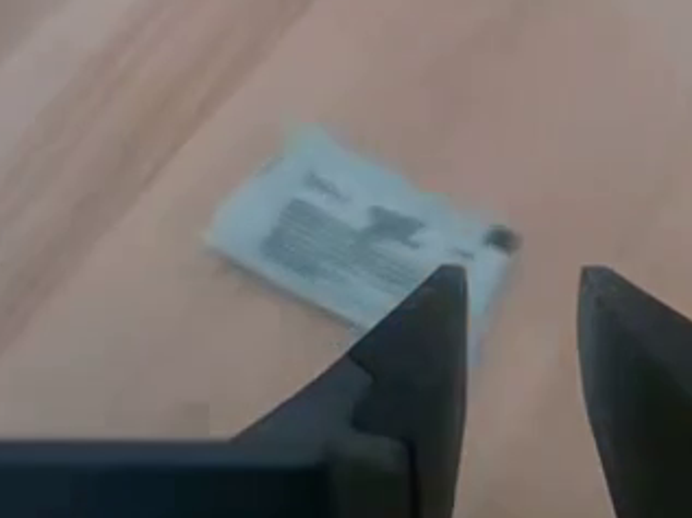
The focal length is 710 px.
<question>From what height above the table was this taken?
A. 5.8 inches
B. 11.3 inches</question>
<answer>A</answer>
